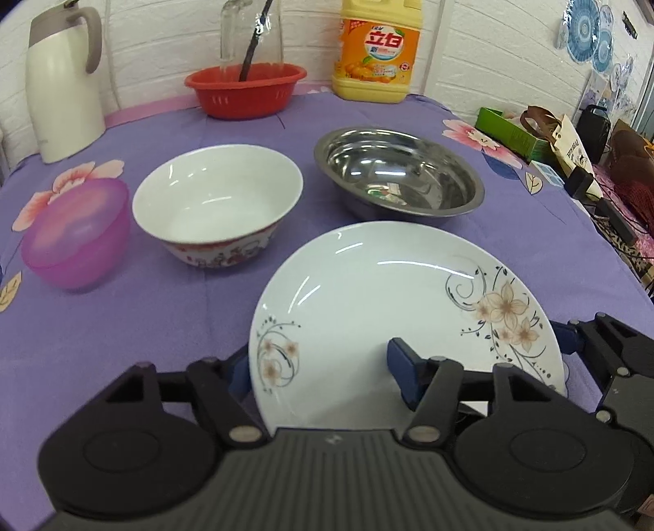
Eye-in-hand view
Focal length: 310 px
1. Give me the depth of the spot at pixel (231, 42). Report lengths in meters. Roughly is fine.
Looks like 0.30 meters.
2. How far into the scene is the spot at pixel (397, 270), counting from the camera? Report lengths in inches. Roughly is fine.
Looks like 7 inches.
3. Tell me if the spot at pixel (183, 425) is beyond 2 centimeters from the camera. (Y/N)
Y
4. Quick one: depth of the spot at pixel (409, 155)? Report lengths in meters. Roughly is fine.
0.27 meters.
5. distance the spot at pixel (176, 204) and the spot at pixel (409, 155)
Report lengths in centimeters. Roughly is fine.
Best guess: 21 centimeters.
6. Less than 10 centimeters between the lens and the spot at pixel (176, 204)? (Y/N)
N
